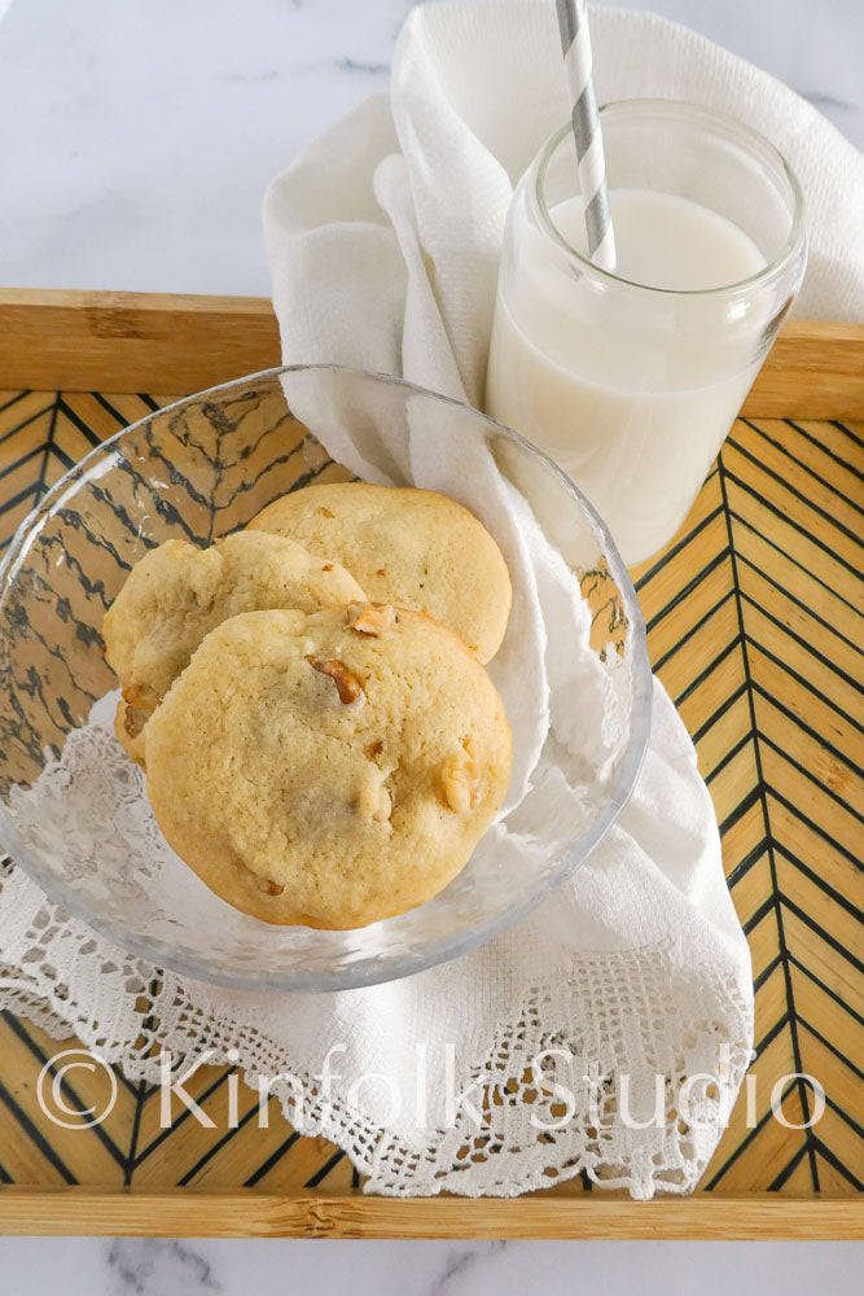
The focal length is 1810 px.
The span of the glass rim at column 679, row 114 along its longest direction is 67 millimeters.
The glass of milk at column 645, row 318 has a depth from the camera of 422 millimeters.
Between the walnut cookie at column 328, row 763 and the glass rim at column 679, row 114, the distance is 186 millimeters.
